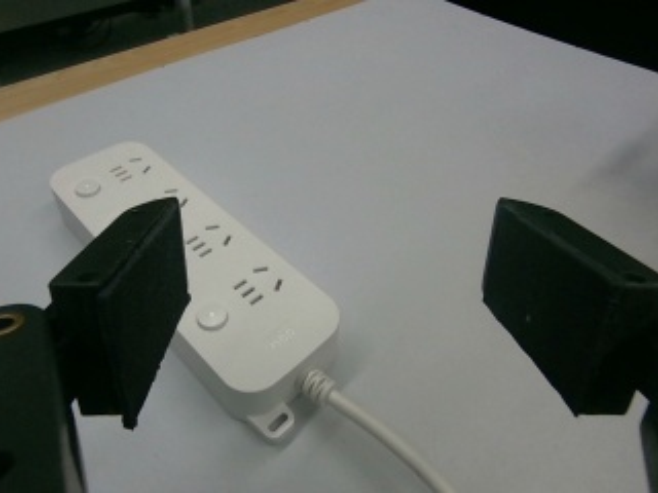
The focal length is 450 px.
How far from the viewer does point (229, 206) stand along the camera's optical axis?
1.024ft

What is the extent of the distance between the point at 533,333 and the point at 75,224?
260 millimetres

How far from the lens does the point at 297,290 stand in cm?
22.9

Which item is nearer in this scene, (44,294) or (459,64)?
(44,294)

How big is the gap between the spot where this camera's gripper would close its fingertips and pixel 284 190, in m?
0.23

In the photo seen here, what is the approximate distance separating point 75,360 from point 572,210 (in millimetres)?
348

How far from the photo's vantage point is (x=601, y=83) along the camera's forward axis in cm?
47.8

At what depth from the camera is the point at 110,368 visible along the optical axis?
2.88 inches

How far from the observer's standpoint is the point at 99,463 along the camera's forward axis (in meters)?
0.19

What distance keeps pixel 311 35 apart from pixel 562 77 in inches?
10.94

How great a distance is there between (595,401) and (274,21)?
0.59 metres

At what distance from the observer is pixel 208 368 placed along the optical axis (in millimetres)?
200

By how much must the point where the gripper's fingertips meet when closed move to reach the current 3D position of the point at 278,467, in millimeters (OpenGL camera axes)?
(-22, -104, -91)

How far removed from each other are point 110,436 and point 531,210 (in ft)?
0.66

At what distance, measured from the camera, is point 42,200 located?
0.988 feet

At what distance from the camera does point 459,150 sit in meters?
0.38

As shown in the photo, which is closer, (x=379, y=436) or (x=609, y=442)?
(x=379, y=436)

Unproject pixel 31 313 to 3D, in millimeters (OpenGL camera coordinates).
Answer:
(-49, -11, -70)

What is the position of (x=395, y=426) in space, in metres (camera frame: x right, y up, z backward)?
(0.032, -0.086, -0.216)

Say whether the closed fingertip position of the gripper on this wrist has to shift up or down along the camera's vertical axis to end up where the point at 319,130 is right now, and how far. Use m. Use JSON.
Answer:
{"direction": "up", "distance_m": 0.096}

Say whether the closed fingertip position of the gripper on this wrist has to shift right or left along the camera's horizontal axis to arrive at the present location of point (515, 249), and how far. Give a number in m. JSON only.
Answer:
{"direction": "right", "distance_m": 0.042}

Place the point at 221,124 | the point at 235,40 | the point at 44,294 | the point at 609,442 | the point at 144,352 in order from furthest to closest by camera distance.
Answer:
the point at 235,40 > the point at 221,124 > the point at 44,294 > the point at 609,442 > the point at 144,352

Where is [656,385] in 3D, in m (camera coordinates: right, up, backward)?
(0.052, -0.022, -0.073)

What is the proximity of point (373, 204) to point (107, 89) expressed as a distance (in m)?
0.28

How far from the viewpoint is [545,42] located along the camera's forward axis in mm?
544

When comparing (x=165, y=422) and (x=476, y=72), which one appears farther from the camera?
(x=476, y=72)

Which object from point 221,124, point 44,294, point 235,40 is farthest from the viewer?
point 235,40
